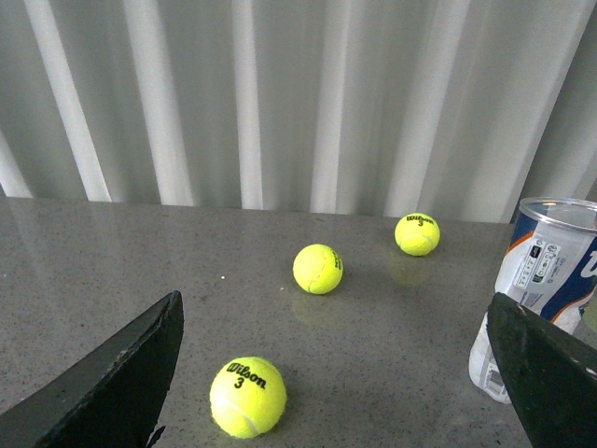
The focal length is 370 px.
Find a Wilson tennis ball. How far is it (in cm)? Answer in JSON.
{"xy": [247, 396], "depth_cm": 31.1}
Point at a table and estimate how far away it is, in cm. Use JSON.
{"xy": [111, 261], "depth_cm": 55.0}
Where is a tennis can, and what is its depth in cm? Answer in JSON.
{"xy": [541, 279], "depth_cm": 30.7}
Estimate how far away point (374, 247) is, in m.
0.623
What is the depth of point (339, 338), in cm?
44.6
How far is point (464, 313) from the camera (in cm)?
49.7
